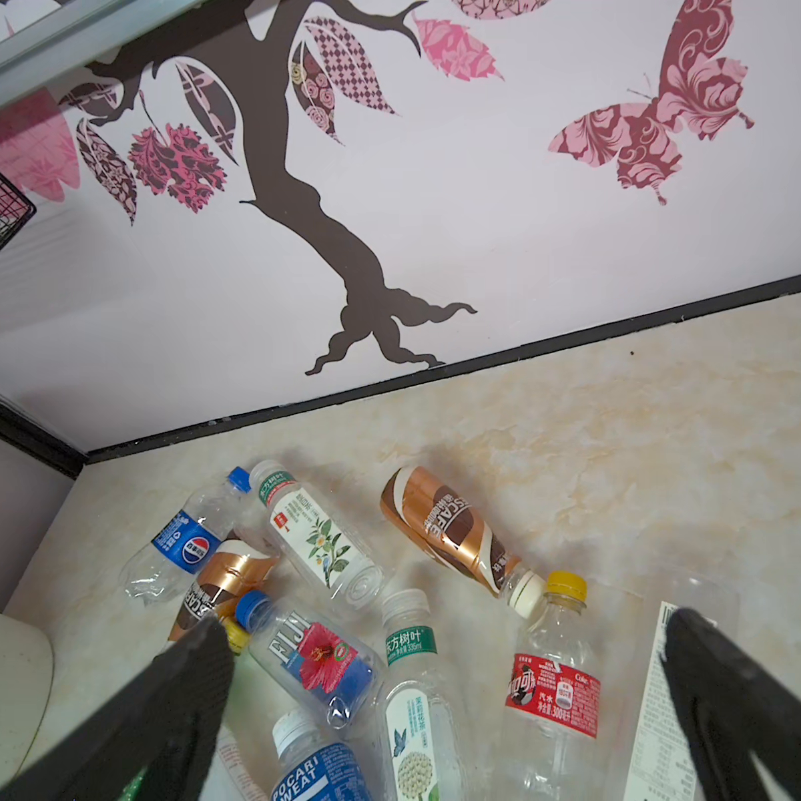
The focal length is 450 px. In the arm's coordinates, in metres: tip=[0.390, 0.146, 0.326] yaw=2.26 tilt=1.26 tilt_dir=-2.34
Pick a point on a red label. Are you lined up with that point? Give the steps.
Red label: at (555, 691)
Going straight down, the gripper lands at: (595, 777)
Gap right in the picture: about -0.011 m
Gap up in the picture: about 0.037 m
Picture right, in the arm's axes = (cos(yaw), sin(yaw)) = (cos(2.26), sin(2.26)) = (-0.636, 0.772)
Picture up, in the arm's axes = (-sin(yaw), cos(yaw)) = (-0.772, -0.636)
Move = gap right * picture right + gap up * picture up = -0.011 * (-0.636, 0.772) + 0.037 * (-0.772, -0.636) = (-0.022, -0.032) m
Goal = tip + move = (0.390, 0.146) + (-0.022, -0.032) = (0.368, 0.114) m
Distance to move = sqrt((-0.022)^2 + (-0.032)^2) = 0.039 m
Lined up (within 0.02 m)? 0.039 >= 0.02, so no
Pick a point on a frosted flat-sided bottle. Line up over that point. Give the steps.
Frosted flat-sided bottle: at (332, 557)
Going straight down, the gripper lands at: (595, 777)
Gap right in the picture: about -0.190 m
Gap up in the picture: about 0.145 m
Picture right, in the arm's axes = (cos(yaw), sin(yaw)) = (cos(2.26), sin(2.26)) = (-0.636, 0.772)
Picture up, in the arm's axes = (-sin(yaw), cos(yaw)) = (-0.772, -0.636)
Move = gap right * picture right + gap up * picture up = -0.190 * (-0.636, 0.772) + 0.145 * (-0.772, -0.636) = (0.009, -0.239) m
Goal = tip + move = (0.390, 0.146) + (0.009, -0.239) = (0.399, -0.093) m
Distance to move = sqrt(0.009^2 + (-0.239)^2) = 0.239 m
Lined up before the move (within 0.02 m)? 0.239 >= 0.02, so no
